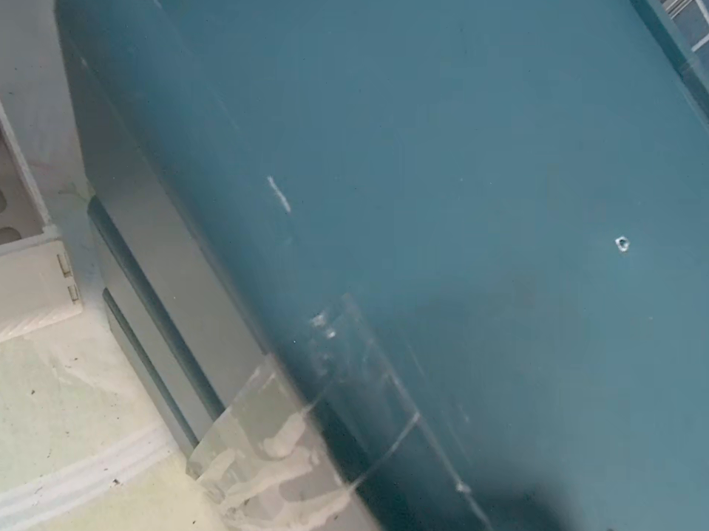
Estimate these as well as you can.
closest between pixel (80,9) and pixel (634,229): Pixel (80,9).
pixel (514,114)/pixel (217,96) farther from lens: Pixel (514,114).
pixel (316,186) camera depth: 0.103 m.
camera-to-pixel (392,502) distance: 0.077 m.
